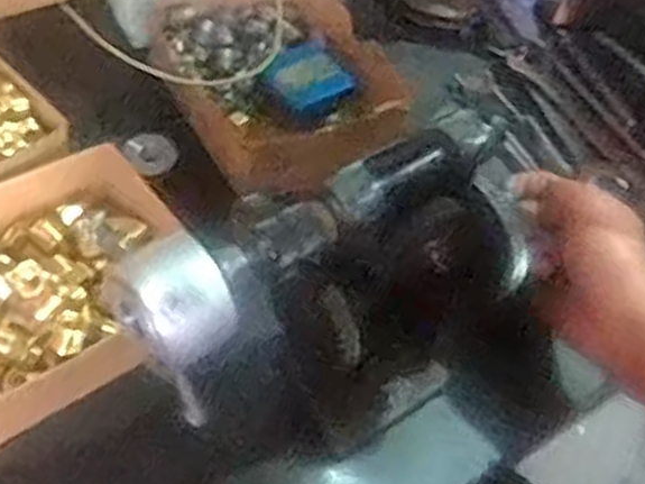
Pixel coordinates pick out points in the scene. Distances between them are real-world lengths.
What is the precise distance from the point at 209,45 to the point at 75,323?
0.267 m

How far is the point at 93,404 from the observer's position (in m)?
0.467

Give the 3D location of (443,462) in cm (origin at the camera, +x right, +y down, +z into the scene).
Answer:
(6.4, 11.7, 51.3)

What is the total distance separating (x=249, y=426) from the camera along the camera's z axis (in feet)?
1.582

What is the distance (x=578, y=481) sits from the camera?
1231mm

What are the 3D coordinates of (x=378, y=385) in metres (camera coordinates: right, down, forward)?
(0.029, 0.078, 0.517)

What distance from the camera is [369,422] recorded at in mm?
510

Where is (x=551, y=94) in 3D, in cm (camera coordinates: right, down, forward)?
(17.3, -11.4, 69.4)

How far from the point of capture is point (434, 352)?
0.554m

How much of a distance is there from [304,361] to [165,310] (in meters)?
0.191

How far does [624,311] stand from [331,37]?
0.284 metres

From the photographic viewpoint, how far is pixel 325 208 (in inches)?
14.75

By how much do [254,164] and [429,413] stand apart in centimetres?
18.5

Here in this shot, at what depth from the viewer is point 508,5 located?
71.4 centimetres

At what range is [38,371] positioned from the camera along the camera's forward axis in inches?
17.71

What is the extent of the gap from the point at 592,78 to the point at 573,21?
0.063 m

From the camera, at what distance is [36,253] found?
50.8cm
